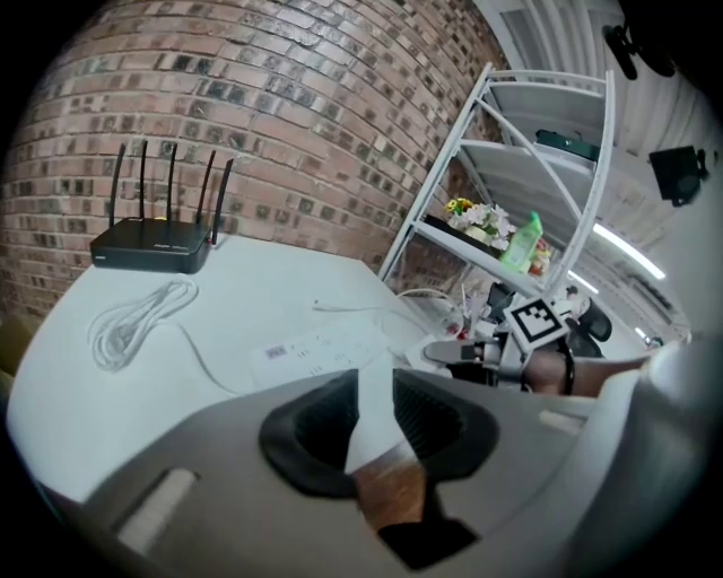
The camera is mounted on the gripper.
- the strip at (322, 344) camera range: 23.6 centimetres
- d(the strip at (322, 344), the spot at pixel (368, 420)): 12.0 centimetres
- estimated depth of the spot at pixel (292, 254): 49.7 centimetres
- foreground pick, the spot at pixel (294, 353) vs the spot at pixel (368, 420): the spot at pixel (368, 420)
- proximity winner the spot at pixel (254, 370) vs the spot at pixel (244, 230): the spot at pixel (254, 370)
